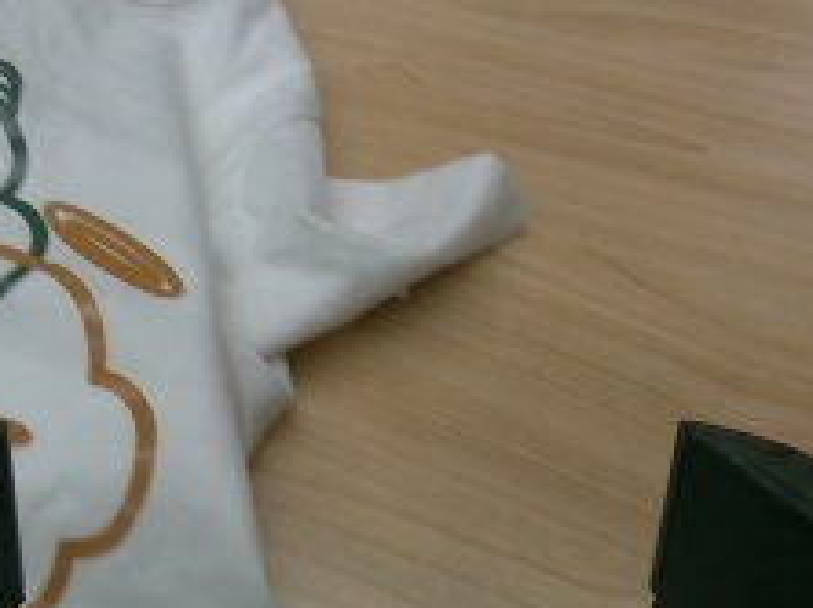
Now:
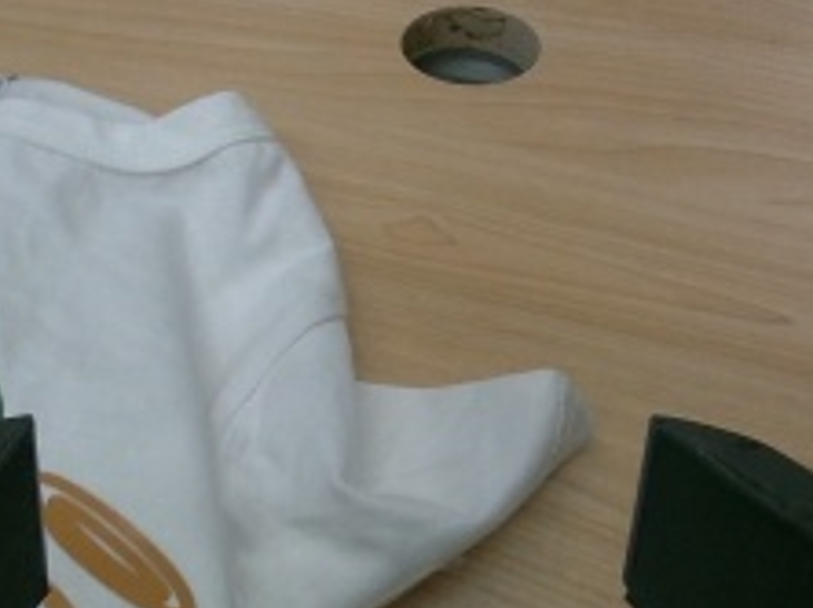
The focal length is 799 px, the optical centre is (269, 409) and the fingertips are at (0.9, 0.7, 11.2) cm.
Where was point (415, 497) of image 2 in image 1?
[371, 235]
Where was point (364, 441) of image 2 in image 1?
[330, 205]
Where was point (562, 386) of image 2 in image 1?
[499, 168]
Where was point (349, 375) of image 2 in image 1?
[320, 161]
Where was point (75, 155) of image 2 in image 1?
out of view
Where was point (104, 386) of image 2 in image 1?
[112, 144]
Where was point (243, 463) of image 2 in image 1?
[228, 216]
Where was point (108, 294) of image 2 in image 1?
[116, 82]
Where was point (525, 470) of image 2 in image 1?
[465, 224]
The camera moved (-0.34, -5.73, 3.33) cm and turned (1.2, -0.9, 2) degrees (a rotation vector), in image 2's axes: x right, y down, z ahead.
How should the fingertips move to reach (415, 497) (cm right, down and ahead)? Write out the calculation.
Match in image 1: (371, 235)
Lens distortion: small
With the camera's turn undone = (371, 235) rotated by (-1.2, 0.9, -2) degrees = (377, 248)
Disparity in y = 248 - 497 = -249 px
Pixels from centre = 248 - 409 = -161 px
Depth = (focal length · move down - pixels from centre · move ahead) / disparity = (799 · (-5.73) - (-161) · 3.33) / (-249) = (-4578.27 - (-536.13)) / (-249) = -4042.14 / (-249) = 16.2 cm
Right of the camera = (x - centre x) · depth / focal length = (415 - 269) · 16.2 / 799 = 3.0 cm
Down from the camera = (y - centre y) · depth / focal length = (497 - 409) · 16.2 / 799 = 1.8 cm
From the fingertips = (right, down, depth) - fingertips = (3.0, 1.8, 16.2) - (0.9, 0.7, 11.2) = (2.1, 1.1, 5.0) cm
If I closed now, would that point be between the fingertips? no
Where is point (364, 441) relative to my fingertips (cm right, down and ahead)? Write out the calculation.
Match in image 1: (330, 205)
Lens distortion: small
With the camera's turn undone = (330, 205) rotated by (-1.2, 0.9, -2) degrees = (335, 220)
Disparity in y = 220 - 441 = -221 px
Pixels from centre = 220 - 409 = -189 px
Depth = (focal length · move down - pixels from centre · move ahead) / disparity = (799 · (-5.73) - (-189) · 3.33) / (-221) = (-4578.27 - (-629.37)) / (-221) = -3948.9 / (-221) = 17.9 cm
Right of the camera = (x - centre x) · depth / focal length = (364 - 269) · 17.9 / 799 = 2.1 cm
Down from the camera = (y - centre y) · depth / focal length = (441 - 409) · 17.9 / 799 = 0.7 cm
From the fingertips = (right, down, depth) - fingertips = (2.1, 0.7, 17.9) - (0.9, 0.7, 11.2) = (1.2, 0.0, 6.7) cm
If I closed now, would that point be between the fingertips? no
